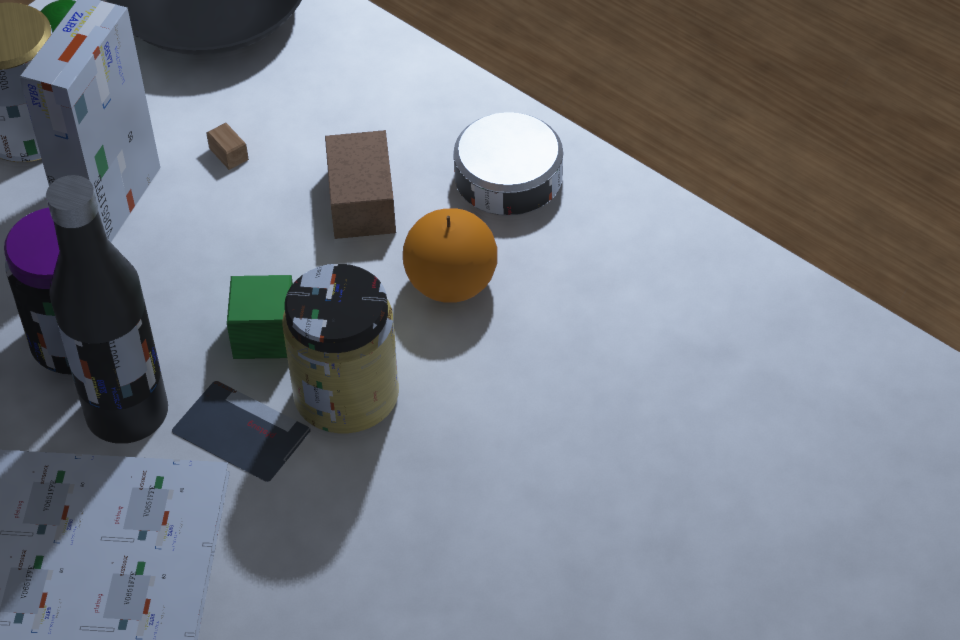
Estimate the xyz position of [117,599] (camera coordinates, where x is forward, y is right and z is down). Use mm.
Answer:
(1342, -241, 186)

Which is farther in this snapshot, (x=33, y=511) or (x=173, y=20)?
(x=173, y=20)

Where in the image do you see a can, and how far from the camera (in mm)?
(508, 163), 1553 mm

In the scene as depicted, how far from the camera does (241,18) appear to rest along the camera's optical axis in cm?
170.7

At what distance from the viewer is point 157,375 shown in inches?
55.73

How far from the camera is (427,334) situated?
4.901ft

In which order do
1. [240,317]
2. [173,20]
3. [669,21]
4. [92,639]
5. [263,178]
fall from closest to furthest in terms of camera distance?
[92,639], [240,317], [263,178], [173,20], [669,21]

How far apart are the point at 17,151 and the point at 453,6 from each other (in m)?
1.421

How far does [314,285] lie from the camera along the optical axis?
1.385m

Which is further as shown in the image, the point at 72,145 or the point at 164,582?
the point at 72,145

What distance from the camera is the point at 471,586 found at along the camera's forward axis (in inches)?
53.44

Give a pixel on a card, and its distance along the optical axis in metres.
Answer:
[241, 431], 1.441 metres

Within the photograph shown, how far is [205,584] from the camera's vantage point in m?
1.361

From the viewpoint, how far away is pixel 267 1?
5.639 feet

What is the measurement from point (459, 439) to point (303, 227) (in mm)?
237

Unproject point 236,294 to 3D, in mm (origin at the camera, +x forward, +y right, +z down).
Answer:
(1464, -176, -18)

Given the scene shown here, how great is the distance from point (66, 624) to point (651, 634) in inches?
15.17

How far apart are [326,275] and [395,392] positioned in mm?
105

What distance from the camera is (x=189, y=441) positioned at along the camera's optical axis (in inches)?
56.54
